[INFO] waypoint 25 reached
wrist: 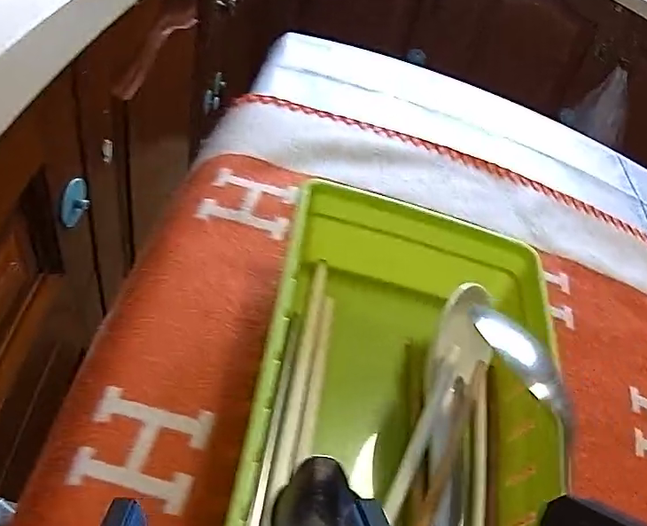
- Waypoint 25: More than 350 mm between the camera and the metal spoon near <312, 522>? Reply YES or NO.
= NO
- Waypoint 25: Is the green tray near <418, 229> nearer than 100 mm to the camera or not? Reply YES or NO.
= NO
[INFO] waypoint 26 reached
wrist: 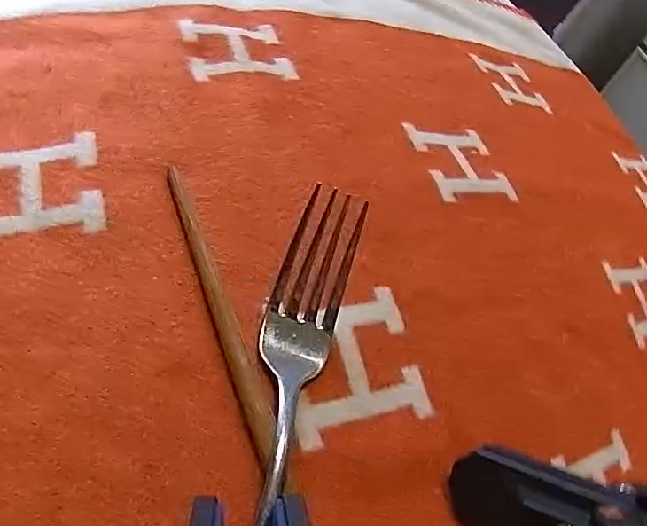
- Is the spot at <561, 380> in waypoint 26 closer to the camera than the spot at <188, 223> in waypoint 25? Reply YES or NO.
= YES
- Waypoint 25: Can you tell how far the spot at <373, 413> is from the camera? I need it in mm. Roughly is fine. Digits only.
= 223
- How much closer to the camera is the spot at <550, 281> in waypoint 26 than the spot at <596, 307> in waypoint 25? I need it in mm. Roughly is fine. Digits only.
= 98
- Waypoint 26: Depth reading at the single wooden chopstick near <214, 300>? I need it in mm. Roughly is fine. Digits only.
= 152
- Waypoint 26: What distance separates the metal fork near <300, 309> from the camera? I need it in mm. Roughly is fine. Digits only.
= 161
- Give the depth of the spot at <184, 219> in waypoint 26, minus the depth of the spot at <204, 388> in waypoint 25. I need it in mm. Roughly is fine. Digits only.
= -47
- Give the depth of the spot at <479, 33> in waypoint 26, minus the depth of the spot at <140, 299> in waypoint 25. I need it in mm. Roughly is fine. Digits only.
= 104
